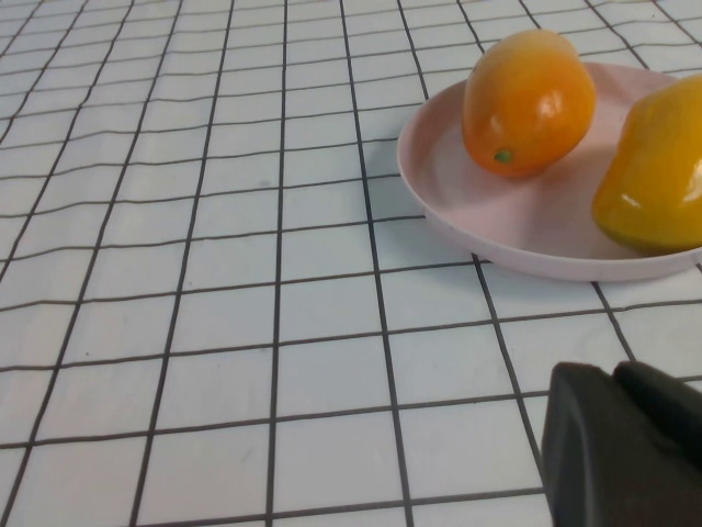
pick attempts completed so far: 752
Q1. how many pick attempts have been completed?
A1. 752 pick attempts have been completed so far.

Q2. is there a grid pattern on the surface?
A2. yes, the surface has a grid of dark lines on it.

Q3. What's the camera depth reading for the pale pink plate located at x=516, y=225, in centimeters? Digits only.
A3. 33.3

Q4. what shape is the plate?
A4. the plate is round.

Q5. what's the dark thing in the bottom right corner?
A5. it looks like the gripper's fingers.

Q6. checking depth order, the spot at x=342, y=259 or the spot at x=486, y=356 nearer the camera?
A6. spot at x=486, y=356

